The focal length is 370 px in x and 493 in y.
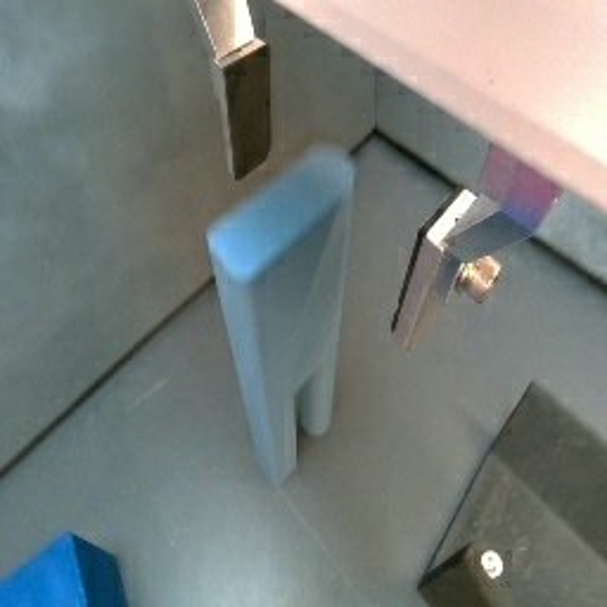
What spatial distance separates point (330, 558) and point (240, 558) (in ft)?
0.167

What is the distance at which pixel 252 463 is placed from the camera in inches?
9.15

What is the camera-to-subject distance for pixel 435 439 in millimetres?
237

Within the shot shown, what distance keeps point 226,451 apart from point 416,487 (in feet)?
0.388

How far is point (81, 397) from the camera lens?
0.815 feet

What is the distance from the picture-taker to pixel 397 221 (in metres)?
0.324

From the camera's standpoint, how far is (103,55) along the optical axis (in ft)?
0.808

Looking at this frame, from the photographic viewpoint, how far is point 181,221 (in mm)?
277

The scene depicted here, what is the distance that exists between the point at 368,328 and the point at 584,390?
0.484 feet

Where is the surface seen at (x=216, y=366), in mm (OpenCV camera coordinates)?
(-57, 32, 264)

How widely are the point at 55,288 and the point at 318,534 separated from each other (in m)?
0.202

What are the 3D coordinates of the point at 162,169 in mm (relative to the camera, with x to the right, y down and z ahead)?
(-97, -74, 269)

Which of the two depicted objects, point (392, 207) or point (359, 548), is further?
point (392, 207)

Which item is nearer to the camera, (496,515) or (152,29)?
(496,515)

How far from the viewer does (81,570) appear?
165 millimetres

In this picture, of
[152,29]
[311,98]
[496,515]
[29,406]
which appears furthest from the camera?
[311,98]

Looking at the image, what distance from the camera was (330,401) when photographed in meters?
0.222

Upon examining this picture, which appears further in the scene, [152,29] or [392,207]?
[392,207]

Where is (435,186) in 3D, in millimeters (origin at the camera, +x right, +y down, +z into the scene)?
(129, -83, 343)

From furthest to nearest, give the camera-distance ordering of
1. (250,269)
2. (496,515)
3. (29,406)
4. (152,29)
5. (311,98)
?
(311,98) → (152,29) → (29,406) → (496,515) → (250,269)

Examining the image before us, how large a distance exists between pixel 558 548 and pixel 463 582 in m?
0.091

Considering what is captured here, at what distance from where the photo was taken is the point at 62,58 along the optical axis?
235 mm

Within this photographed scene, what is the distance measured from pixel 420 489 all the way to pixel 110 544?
184 millimetres
